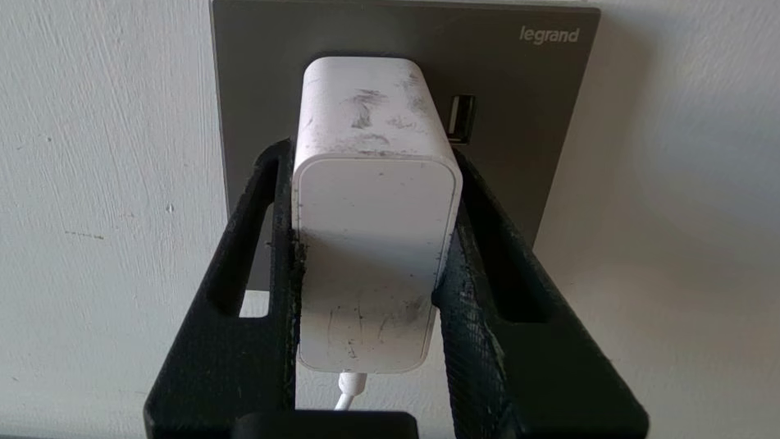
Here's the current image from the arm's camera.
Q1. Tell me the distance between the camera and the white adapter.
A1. 9.6 cm

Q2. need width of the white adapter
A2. 2.9 cm

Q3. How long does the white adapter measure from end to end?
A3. 7.2 cm

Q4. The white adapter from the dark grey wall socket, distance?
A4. 6.2 cm

